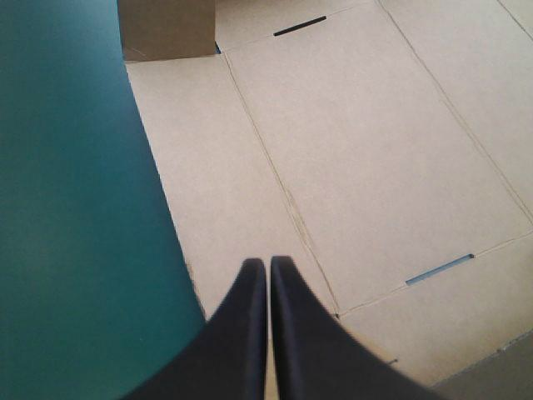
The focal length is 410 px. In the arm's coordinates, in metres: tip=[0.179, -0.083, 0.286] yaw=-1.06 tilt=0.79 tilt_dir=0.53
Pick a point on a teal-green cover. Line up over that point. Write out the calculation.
Teal-green cover: at (98, 306)
Where the gripper would land: (275, 337)
Error right in the picture ≈ -0.142 m
Error up in the picture ≈ 0.028 m
Picture right, in the arm's axes = (cos(yaw), sin(yaw)) = (cos(-1.06), sin(-1.06)) = (0.489, -0.872)
Picture up, in the arm's axes = (-sin(yaw), cos(yaw)) = (0.872, 0.489)
Move = error right · picture right + error up · picture up = -0.142 · (0.489, -0.872) + 0.028 · (0.872, 0.489) = (-0.045, 0.138) m
New position = tip + move = (0.179, -0.083) + (-0.045, 0.138) = (0.134, 0.055) m
Distance to move = √((-0.045)² + 0.138²) = 0.145 m
Lined up before moving (within 0.02 m)? 0.145 ≥ 0.02, so no
